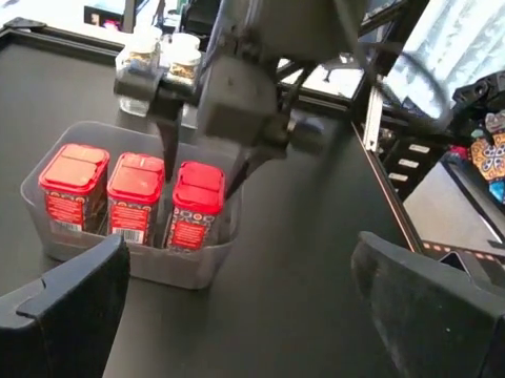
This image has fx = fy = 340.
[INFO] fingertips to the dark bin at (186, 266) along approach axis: 0.178 m
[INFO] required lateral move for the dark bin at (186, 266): left
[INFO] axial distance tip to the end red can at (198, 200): 0.203 m
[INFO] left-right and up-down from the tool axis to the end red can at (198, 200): left 0.021 m; down 0.061 m
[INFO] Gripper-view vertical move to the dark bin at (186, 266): down
